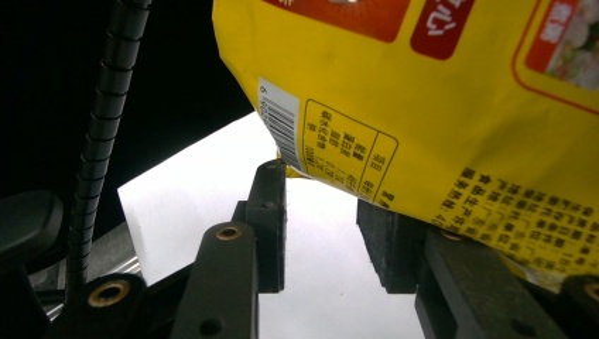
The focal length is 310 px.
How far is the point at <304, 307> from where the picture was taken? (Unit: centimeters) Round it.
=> The point at <304, 307> sits about 22 centimeters away.
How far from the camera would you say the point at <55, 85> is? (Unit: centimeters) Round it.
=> The camera is 79 centimeters from the point at <55, 85>.
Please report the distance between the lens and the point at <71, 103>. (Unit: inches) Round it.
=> 33 inches, roughly.
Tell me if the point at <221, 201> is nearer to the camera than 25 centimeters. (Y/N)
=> N.
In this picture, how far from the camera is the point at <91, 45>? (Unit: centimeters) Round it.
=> That's 78 centimeters.
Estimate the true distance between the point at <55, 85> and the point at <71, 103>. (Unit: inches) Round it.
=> My estimate is 2 inches.
